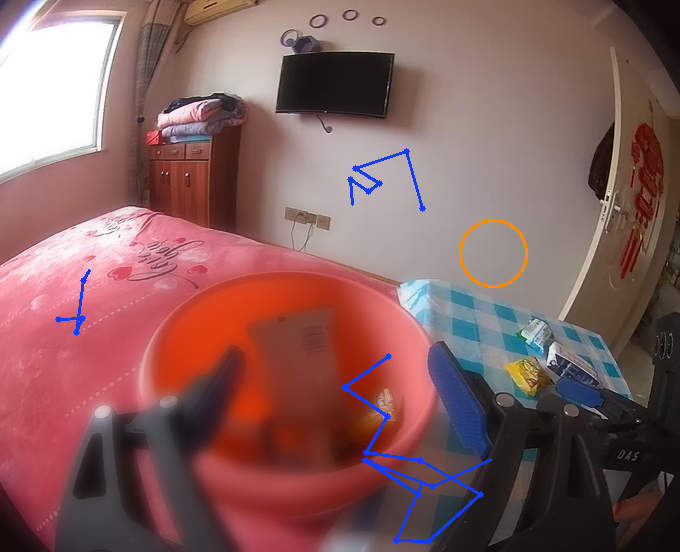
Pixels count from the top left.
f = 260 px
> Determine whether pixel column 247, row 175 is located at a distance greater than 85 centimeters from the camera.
Yes
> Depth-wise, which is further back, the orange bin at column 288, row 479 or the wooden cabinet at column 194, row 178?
The wooden cabinet
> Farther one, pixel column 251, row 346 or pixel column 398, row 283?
Pixel column 398, row 283
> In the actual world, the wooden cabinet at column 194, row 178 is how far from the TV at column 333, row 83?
Approx. 117 centimeters
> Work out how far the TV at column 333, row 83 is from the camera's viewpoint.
Approx. 122 centimeters
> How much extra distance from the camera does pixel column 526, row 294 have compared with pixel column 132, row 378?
Approx. 103 centimeters
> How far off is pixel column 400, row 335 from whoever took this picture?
Approx. 22 centimeters
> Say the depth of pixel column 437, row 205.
Approx. 140 centimeters
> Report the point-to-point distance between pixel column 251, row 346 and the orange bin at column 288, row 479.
Approx. 19 centimeters
